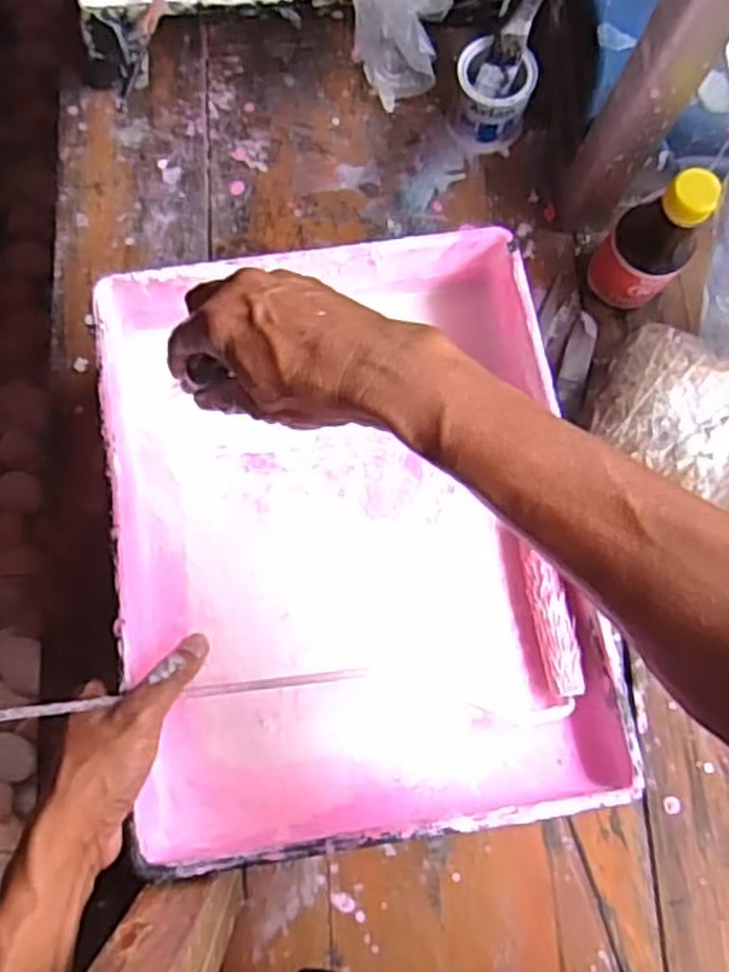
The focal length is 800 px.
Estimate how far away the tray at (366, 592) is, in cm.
49.9
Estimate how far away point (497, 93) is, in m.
0.577
